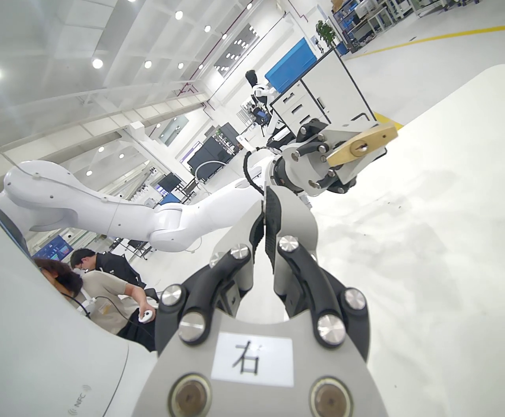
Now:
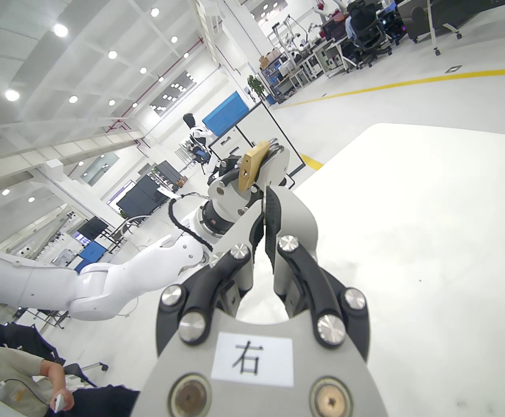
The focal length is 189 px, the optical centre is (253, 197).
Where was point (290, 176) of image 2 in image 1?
hidden
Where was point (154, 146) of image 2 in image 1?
[218, 108]
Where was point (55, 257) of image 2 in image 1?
[139, 206]
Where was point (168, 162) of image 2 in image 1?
[230, 125]
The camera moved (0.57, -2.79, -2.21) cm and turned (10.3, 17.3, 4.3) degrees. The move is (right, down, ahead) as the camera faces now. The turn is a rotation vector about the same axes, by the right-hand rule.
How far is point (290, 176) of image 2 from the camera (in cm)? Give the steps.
Same point in image 1: hidden, so can't triangulate
Depth ≈ 225.2 cm
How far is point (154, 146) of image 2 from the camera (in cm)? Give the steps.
Same point in image 1: (218, 108)
Lens distortion: small
Corrected for the turn = (218, 108) rotated by (-10.3, -17.3, -4.3) degrees = (152, 145)
Parallax in x = 152 − 154 = -2 px, too small to triangulate
Depth ≈ 666.4 cm
